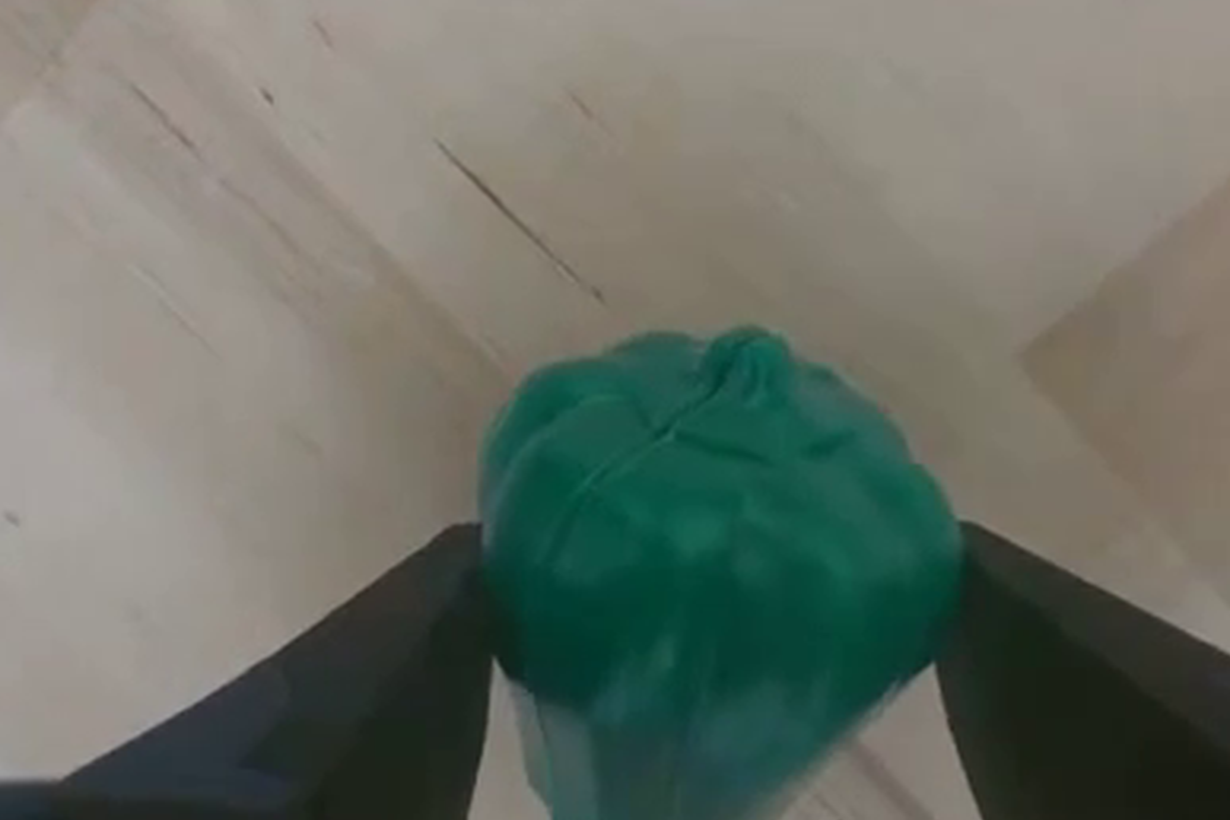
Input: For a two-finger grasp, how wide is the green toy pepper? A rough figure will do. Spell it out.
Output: Forty-two millimetres.
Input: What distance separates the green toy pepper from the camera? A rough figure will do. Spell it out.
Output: Eighty-four millimetres.
